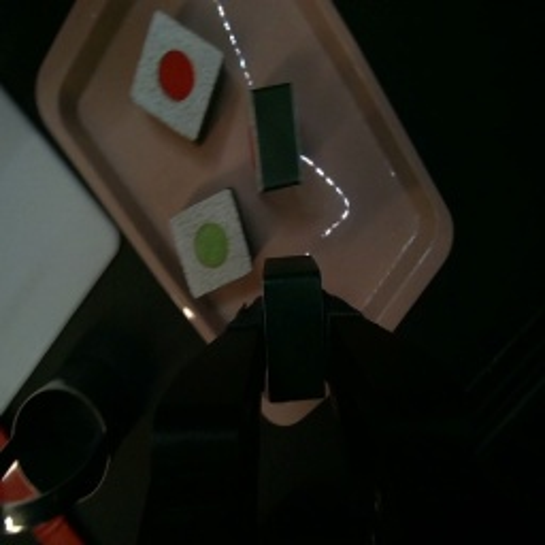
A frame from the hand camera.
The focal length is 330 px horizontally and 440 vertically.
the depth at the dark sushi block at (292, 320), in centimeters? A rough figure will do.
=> ~9 centimeters
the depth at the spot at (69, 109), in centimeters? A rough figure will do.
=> ~18 centimeters
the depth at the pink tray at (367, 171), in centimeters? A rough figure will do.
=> ~20 centimeters
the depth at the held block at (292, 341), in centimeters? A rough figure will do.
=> ~9 centimeters
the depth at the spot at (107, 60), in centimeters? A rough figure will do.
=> ~18 centimeters
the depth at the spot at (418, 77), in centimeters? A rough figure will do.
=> ~19 centimeters
